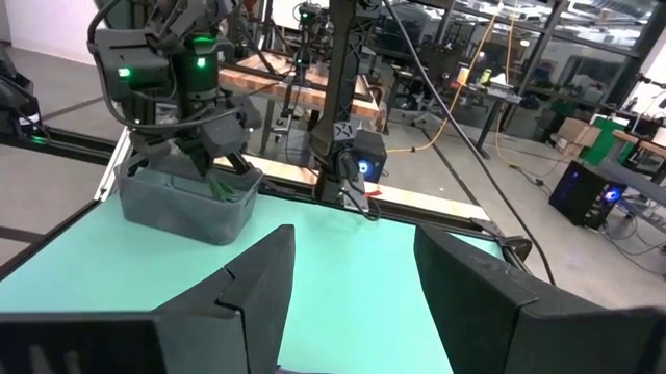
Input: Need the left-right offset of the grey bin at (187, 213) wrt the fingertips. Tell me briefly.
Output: Probably 21.1 cm left.
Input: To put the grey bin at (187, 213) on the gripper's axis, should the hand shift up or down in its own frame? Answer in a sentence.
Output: It's down in the gripper's frame.
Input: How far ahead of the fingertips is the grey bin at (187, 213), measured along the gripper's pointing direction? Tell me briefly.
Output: Around 32.9 cm forward.
